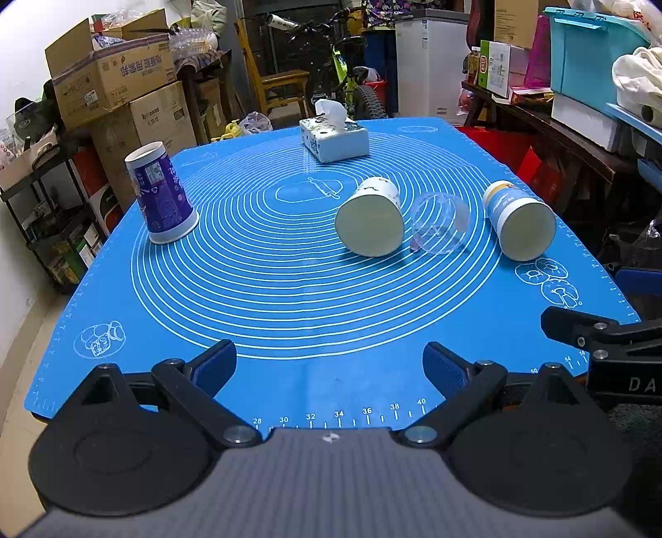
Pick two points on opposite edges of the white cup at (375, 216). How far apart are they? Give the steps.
Real size ≈ 6.6 cm
Edge pixels: (334, 224), (401, 212)
Size in the image = √((401 − 334)² + (224 − 212)²) = 68 px
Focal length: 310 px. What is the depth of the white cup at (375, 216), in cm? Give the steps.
Depth = focal length × real size ÷ size in the image = 310 × 6.6 ÷ 68 = 30.1 cm
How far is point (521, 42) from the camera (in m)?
0.709
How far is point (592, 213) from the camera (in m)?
0.658
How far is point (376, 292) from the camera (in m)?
0.280
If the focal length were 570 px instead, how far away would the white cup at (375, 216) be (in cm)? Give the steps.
Depth = focal length × real size ÷ size in the image = 570 × 6.6 ÷ 68 = 55.3 cm
